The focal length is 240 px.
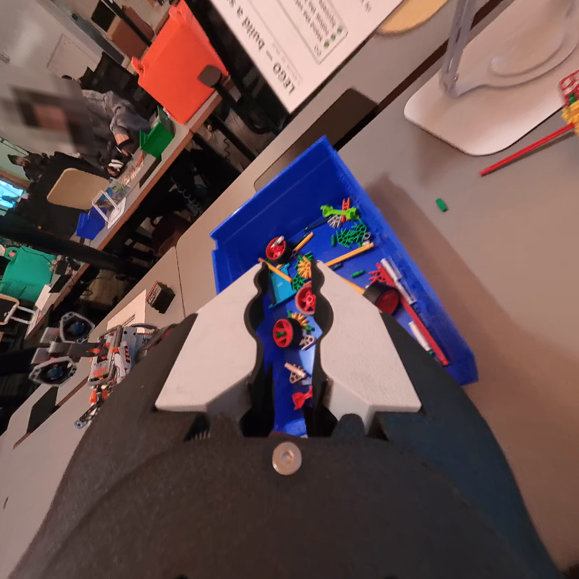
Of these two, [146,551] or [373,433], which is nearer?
[146,551]

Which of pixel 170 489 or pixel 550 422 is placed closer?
pixel 170 489

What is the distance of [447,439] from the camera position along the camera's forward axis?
0.183 ft

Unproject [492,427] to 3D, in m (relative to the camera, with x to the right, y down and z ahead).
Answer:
(0.175, 0.119, 0.210)

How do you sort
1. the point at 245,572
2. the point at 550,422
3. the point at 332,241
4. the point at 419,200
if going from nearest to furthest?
the point at 245,572 → the point at 550,422 → the point at 419,200 → the point at 332,241

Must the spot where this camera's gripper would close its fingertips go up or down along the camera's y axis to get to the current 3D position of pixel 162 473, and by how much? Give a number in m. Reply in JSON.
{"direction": "down", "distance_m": 0.051}

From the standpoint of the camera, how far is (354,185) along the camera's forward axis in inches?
9.66

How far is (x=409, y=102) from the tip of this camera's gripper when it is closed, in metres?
0.38

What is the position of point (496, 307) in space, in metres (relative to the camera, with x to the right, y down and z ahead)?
(0.199, 0.017, 0.233)

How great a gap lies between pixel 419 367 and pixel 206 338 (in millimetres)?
68

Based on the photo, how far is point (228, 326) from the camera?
0.09 m

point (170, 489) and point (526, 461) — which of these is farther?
point (526, 461)

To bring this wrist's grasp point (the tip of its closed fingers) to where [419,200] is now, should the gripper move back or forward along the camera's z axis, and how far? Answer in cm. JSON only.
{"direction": "forward", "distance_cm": 15.7}

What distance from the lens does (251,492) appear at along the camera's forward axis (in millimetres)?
45

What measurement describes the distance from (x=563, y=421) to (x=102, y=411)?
0.30 m

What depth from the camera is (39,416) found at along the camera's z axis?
86.2cm

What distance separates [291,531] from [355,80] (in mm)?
600

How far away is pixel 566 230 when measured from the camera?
8.73 inches

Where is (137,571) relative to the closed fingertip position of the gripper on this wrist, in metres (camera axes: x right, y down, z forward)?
(-0.023, 0.058, -0.115)

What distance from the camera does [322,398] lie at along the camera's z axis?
7.3 cm

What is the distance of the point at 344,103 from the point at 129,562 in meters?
0.57

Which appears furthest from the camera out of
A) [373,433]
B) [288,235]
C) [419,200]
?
[288,235]

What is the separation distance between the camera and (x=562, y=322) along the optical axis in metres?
0.20

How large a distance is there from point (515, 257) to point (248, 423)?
32.7 centimetres

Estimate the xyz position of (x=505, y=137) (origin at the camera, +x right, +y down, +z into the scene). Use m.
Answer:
(0.241, -0.169, 0.271)

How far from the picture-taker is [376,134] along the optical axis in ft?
1.25

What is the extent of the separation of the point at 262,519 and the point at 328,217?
0.37 meters
